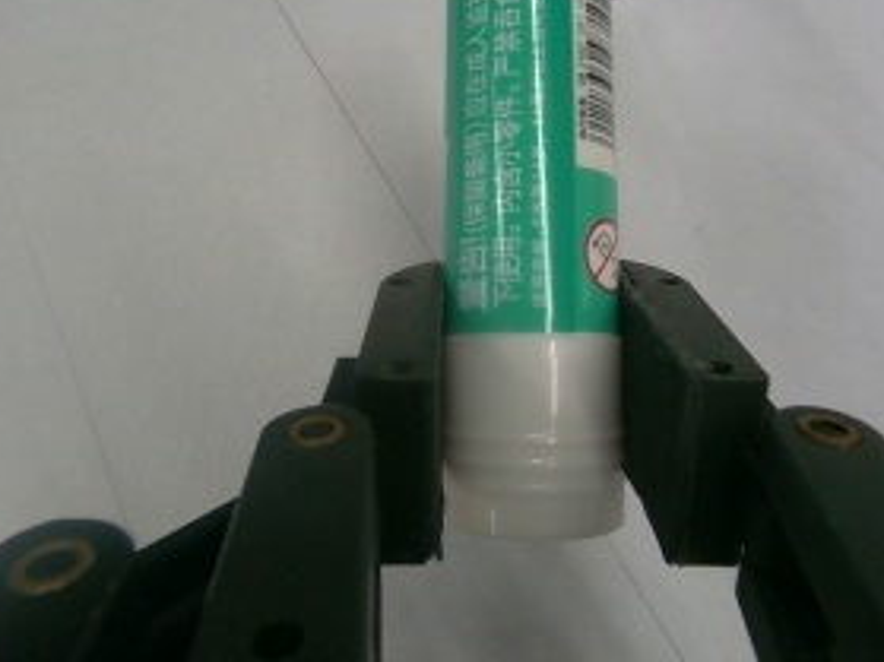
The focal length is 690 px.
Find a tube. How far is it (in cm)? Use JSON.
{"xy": [530, 178], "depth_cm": 7.9}
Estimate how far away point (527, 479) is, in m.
0.08
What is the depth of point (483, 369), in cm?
7.8
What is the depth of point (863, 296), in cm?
16.2
